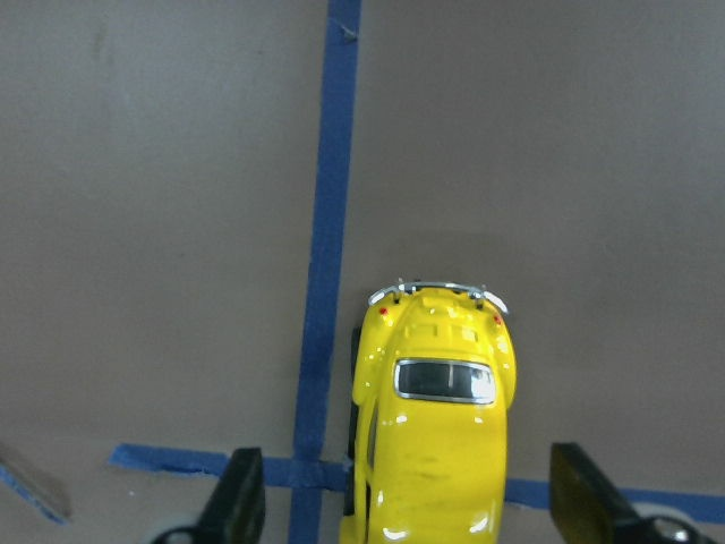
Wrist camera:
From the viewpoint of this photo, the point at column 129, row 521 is 176 mm away.
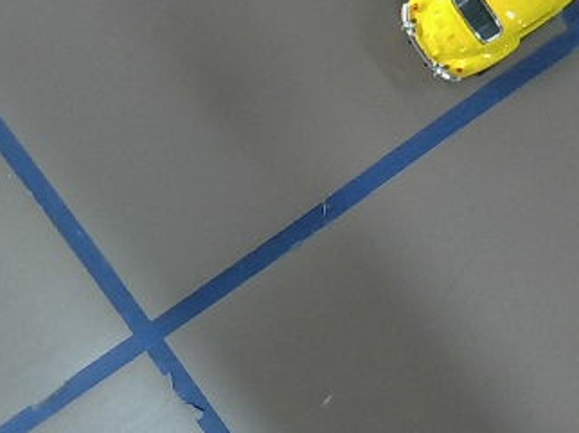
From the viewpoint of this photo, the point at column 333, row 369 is 431 mm away.
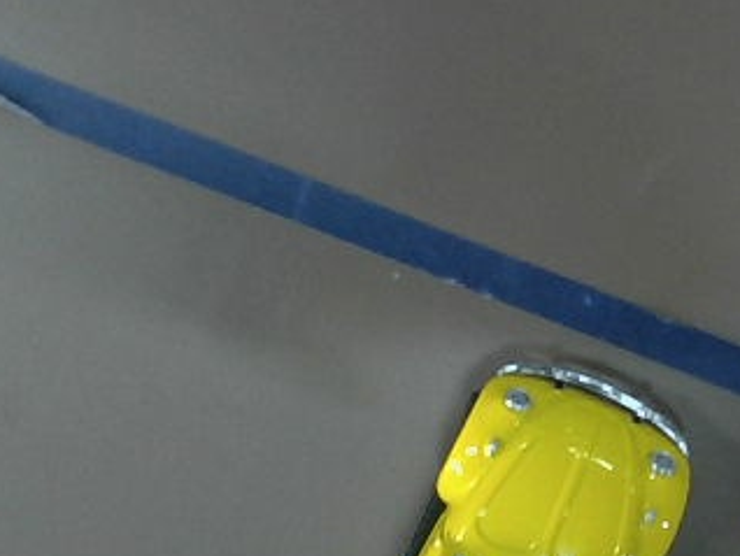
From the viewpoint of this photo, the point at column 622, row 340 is 211 mm away.
